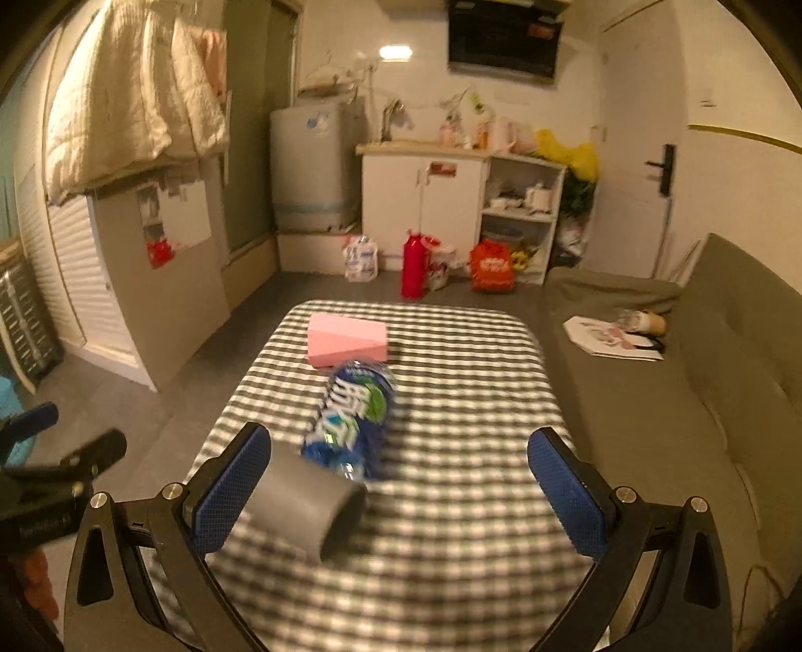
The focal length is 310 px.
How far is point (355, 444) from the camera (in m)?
0.225
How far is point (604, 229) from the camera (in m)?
1.529
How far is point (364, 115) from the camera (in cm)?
168.8
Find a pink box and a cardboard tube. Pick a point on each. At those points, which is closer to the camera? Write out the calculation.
Pink box: pixel (335, 340), depth ~ 35.7 cm
Cardboard tube: pixel (299, 501), depth ~ 17.3 cm
Comparison: 17.3 < 35.7
Closer to the camera: cardboard tube
